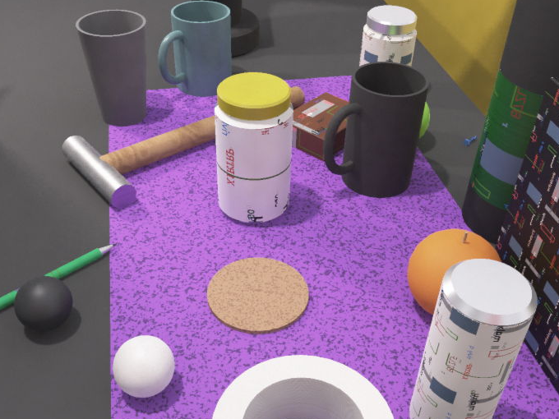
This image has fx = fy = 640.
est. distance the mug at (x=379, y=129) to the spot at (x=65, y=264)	30.8 cm
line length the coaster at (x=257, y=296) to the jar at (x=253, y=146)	12.8 cm
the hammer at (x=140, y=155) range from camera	66.3 cm
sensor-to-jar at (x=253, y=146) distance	55.2 cm
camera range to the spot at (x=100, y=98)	72.6 cm
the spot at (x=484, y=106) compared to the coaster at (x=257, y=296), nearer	the coaster at (x=257, y=296)
